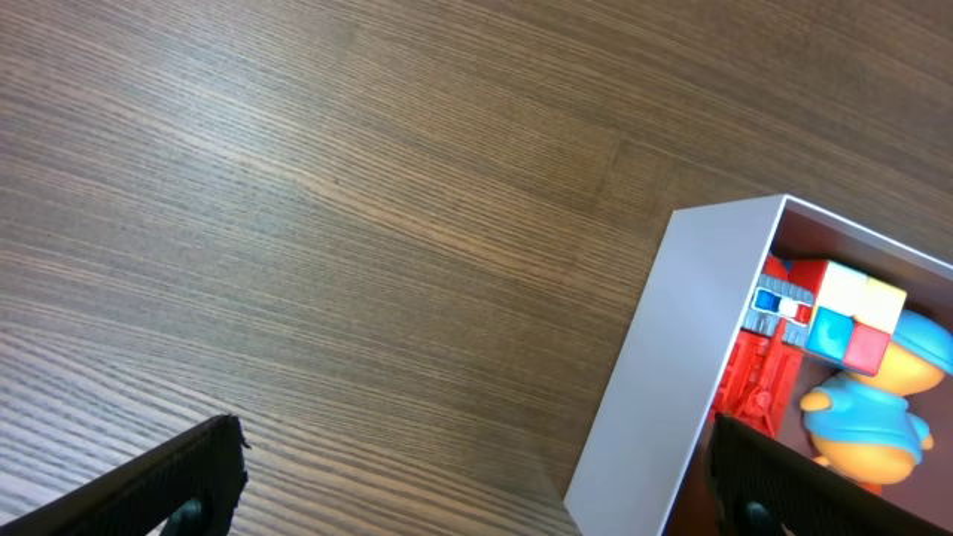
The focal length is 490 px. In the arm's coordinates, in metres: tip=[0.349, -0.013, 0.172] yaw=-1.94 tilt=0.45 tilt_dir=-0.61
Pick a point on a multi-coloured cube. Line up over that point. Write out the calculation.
Multi-coloured cube: pixel (858, 304)
Where the gripper would land: (438, 323)
Error right in the image ≈ 0.217 m
Error up in the image ≈ 0.015 m
Image right, in the arm's axes = (cos(yaw), sin(yaw)) = (cos(-1.94), sin(-1.94)) = (-0.361, -0.933)
Image up, in the arm's axes = (-sin(yaw), cos(yaw)) = (0.933, -0.361)
Move = error right * image right + error up * image up = 0.217 * (-0.361, -0.933) + 0.015 * (0.933, -0.361) = (-0.064, -0.208) m
Target = tip + move = (0.349, -0.013) + (-0.064, -0.208) = (0.285, -0.221) m
Length of the move = sqrt((-0.064)^2 + (-0.208)^2) = 0.218 m
Already lined up (within 0.02 m)? 0.218 >= 0.02, so no
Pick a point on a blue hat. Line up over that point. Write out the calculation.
Blue hat: pixel (920, 335)
Where the gripper would land: (438, 323)
Error right in the image ≈ 0.263 m
Error up in the image ≈ -0.003 m
Image right, in the arm's axes = (cos(yaw), sin(yaw)) = (cos(-1.94), sin(-1.94)) = (-0.361, -0.933)
Image up, in the arm's axes = (-sin(yaw), cos(yaw)) = (0.933, -0.361)
Move = error right * image right + error up * image up = 0.263 * (-0.361, -0.933) + (-0.003) * (0.933, -0.361) = (-0.098, -0.244) m
Target = tip + move = (0.349, -0.013) + (-0.098, -0.244) = (0.251, -0.257) m
Length of the move = sqrt((-0.098)^2 + (-0.244)^2) = 0.263 m
Already lined up (within 0.02 m)? 0.263 >= 0.02, so no
